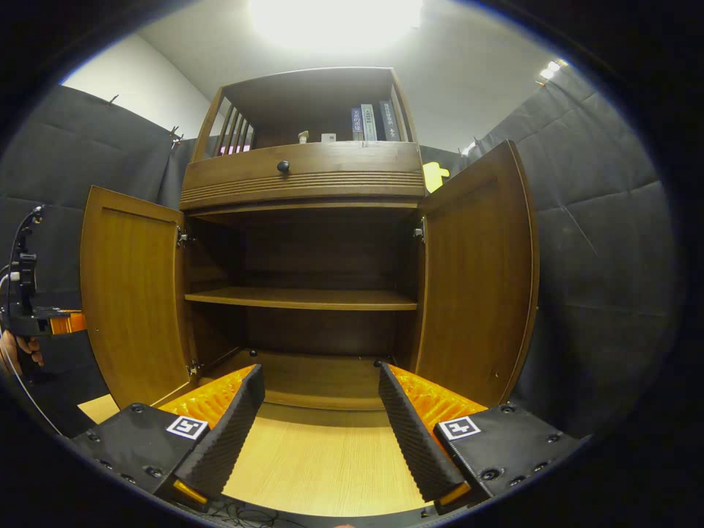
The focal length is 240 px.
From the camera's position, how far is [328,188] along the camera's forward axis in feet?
1.461

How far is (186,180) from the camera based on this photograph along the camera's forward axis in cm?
43.2

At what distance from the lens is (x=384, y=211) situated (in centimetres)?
49.9

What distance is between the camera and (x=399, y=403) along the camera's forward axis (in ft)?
0.330

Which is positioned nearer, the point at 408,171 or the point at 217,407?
the point at 217,407

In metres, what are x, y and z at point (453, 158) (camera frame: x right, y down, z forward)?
(0.698, -0.789, 1.330)

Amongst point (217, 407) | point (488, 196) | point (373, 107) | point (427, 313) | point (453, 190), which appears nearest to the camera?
point (217, 407)

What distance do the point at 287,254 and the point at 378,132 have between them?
1.830ft

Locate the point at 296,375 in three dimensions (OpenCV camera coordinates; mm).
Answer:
(-158, 382, 621)

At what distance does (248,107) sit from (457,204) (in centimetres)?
81.8

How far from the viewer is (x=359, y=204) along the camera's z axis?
0.457 meters

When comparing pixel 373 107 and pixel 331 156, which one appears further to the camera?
pixel 373 107

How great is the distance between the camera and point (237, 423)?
0.256 ft

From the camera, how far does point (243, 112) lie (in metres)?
0.649

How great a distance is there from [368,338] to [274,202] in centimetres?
63.1

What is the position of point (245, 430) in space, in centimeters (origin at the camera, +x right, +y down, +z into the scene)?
(-5.2, 9.9, 8.4)

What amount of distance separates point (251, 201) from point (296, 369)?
1.893ft

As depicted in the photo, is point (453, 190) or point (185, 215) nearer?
point (453, 190)

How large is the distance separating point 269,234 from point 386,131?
21.97 inches

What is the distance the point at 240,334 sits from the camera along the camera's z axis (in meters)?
0.778

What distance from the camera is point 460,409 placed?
8.2 centimetres

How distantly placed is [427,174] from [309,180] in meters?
1.086

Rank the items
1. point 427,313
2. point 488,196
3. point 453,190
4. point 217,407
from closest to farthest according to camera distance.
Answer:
point 217,407 → point 488,196 → point 453,190 → point 427,313
